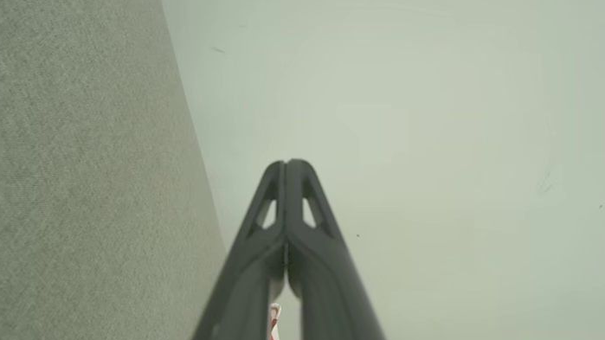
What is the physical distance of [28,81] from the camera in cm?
23.4

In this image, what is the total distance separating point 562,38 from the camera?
48.4 centimetres

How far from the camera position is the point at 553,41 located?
0.487 meters

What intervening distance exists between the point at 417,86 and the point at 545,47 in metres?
0.149

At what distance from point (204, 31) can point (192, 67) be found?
5.1 cm

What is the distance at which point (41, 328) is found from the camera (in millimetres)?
251

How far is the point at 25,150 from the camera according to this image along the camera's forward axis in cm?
23.3

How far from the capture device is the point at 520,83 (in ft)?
1.694

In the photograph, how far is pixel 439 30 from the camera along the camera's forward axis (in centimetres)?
49.2

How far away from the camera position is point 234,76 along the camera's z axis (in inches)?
21.08

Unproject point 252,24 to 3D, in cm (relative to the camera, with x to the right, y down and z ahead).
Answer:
(-6.2, -17.8, 50.2)

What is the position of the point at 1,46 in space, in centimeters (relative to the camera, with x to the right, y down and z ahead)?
(-16.1, -6.6, 21.0)

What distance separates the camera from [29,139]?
0.237 meters

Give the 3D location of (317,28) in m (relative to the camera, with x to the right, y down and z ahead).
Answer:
(0.017, -0.171, 0.500)
